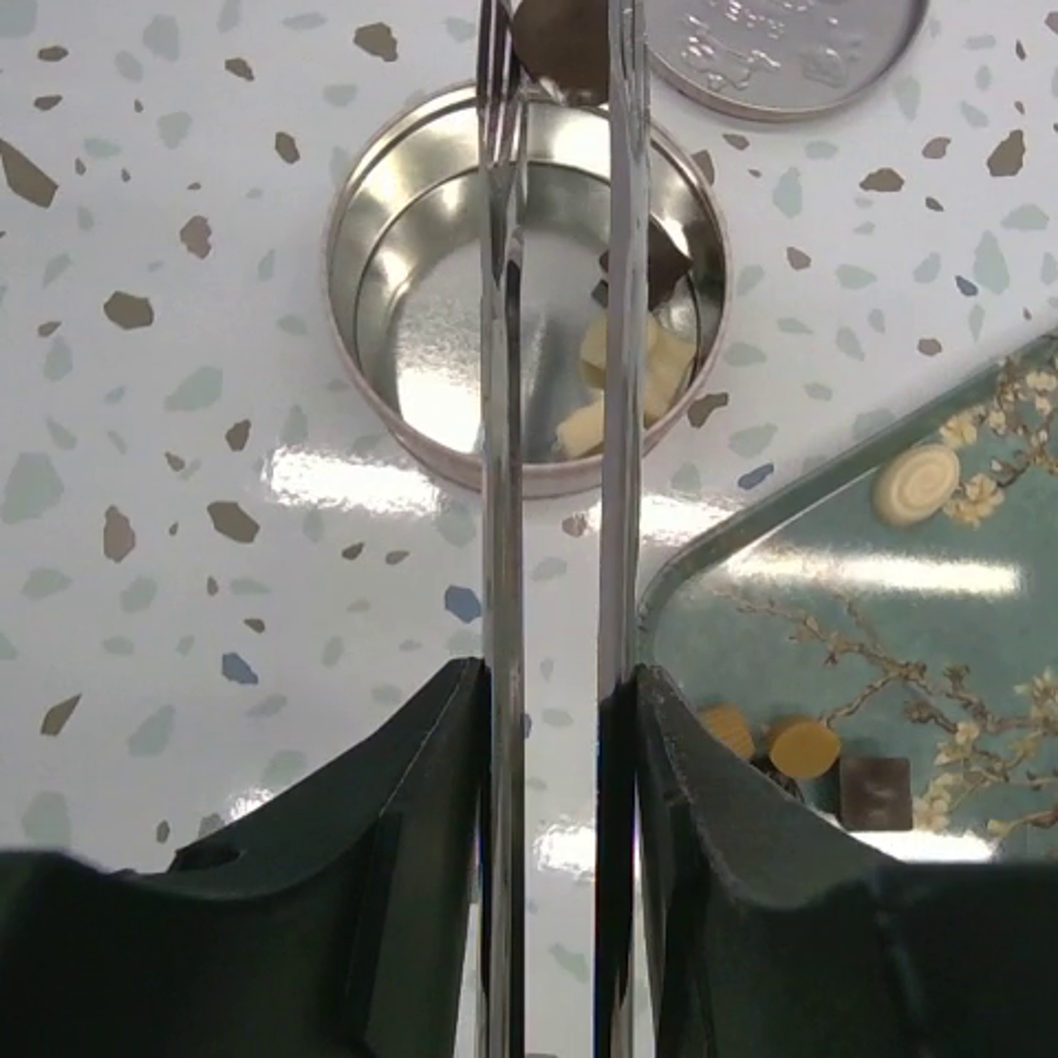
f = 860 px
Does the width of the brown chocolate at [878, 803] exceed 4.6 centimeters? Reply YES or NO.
NO
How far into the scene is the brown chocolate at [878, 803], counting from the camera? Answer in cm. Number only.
31.2
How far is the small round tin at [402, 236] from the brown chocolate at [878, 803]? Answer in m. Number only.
0.279
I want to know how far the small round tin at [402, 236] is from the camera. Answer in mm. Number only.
333
